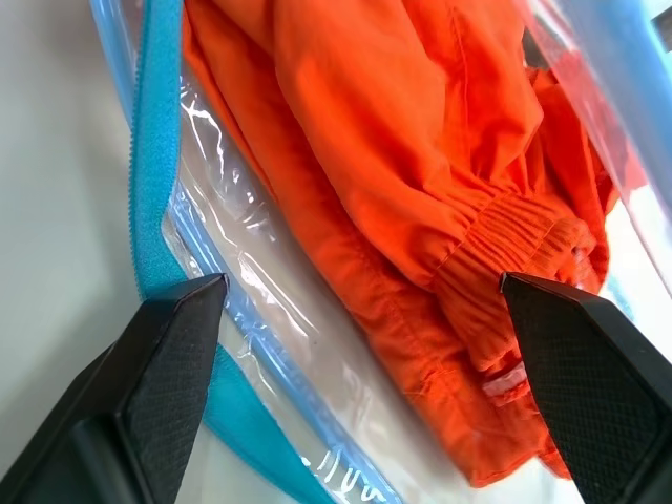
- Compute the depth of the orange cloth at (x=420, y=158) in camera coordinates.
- 10 centimeters.
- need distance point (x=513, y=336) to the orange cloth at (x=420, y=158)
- 5 centimeters.
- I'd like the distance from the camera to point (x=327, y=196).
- 11 centimeters.
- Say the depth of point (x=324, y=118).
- 10 centimeters.
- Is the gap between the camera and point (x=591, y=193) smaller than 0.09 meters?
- No.
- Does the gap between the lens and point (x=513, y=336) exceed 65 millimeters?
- Yes.
